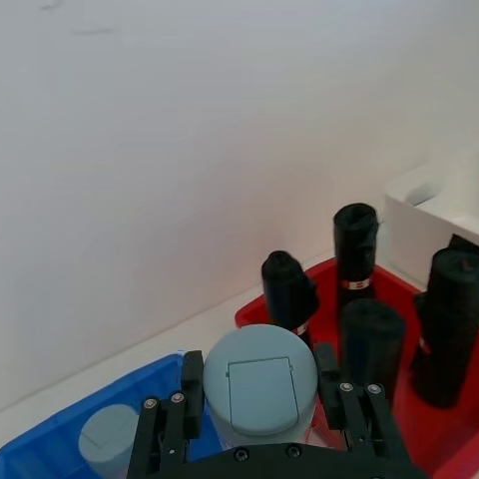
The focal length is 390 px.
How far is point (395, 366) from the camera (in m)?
0.271
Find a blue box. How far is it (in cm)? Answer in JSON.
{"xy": [45, 453], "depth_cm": 34.4}
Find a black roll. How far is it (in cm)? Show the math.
Location: (373, 328)
Opposite edges: (340, 346), (400, 354)
Span in the image = √((400 - 340)² + (354 - 346)²) = 61 px
Real span ≈ 4.1 cm
Depth = focal length · real span / span in the image = 390 · 4.1 / 61 = 26.2 cm
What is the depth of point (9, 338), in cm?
40.1
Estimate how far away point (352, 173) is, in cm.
56.9
